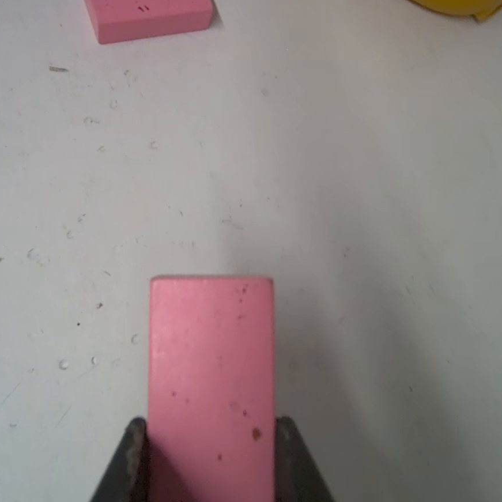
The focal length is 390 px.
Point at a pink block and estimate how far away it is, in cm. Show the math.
Pixel: (209, 421)
Edge pixels: (147, 421), (274, 421)
Apparent size = 274 - 147 = 127 px
Actual size: about 2.8 cm
Distance from the camera = focal length * actual size / apparent size = 390 * 2.8 / 127 = 8.6 cm
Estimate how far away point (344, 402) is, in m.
0.179
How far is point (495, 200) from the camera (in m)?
0.236
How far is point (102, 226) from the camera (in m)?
0.171
